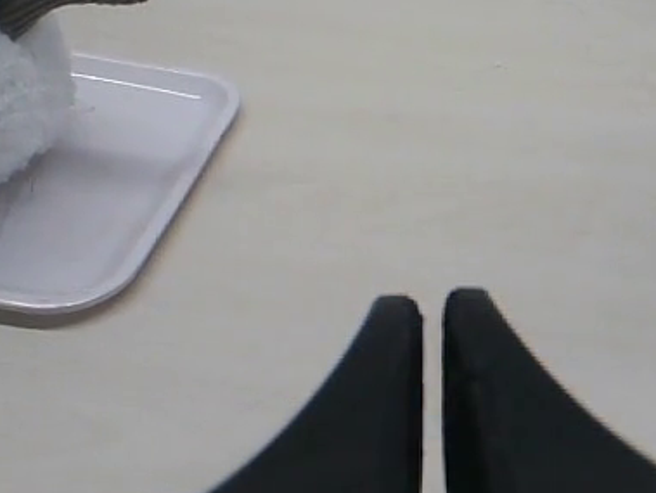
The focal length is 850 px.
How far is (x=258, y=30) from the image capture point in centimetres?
56.1

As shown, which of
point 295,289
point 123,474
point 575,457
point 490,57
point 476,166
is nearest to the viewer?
point 575,457

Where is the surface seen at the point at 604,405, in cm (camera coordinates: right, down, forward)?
(11.0, 6.3, 34.1)

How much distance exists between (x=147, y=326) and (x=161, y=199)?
0.271 feet

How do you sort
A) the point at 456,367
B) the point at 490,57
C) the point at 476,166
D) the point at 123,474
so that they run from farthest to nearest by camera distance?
1. the point at 490,57
2. the point at 476,166
3. the point at 123,474
4. the point at 456,367

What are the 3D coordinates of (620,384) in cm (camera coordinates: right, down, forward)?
(11.9, 5.6, 34.9)

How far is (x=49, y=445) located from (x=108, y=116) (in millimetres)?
210

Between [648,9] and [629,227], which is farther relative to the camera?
[648,9]

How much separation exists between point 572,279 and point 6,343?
0.797 ft

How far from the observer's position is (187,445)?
322mm

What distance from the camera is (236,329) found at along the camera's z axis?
1.194ft

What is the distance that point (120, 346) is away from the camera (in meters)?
0.355

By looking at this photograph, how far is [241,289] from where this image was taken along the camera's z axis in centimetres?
38.1

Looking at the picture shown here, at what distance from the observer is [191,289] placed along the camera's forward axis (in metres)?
0.380

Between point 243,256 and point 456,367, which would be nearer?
point 456,367

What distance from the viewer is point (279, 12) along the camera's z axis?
1.911ft

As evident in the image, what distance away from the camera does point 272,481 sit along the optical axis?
0.240 feet

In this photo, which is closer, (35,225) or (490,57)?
(35,225)

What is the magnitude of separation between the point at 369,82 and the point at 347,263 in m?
0.165

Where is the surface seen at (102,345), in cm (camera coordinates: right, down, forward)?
(-8.9, 3.8, 35.5)

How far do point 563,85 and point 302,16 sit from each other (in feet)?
0.607

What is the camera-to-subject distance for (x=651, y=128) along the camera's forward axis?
1.616 ft

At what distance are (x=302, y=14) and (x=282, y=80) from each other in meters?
0.090
